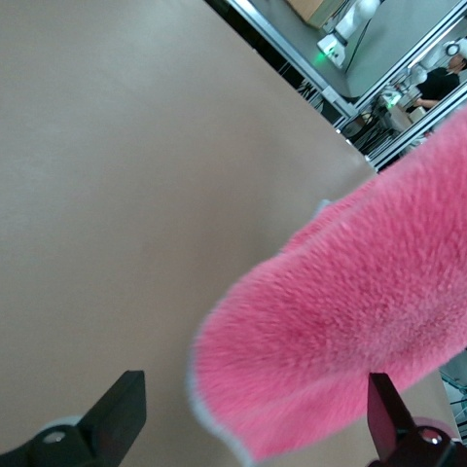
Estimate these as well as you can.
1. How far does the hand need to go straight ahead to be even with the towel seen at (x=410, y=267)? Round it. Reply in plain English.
Counting only the direction the gripper points, the towel seen at (x=410, y=267) is ahead of the jaw tips by 0.01 metres.
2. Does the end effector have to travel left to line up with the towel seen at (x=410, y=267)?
nope
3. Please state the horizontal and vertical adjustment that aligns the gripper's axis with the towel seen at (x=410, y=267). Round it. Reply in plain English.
Aligning the claw with the towel seen at (x=410, y=267) in the gripper's frame takes 0.07 metres to the right and 0.05 metres up.
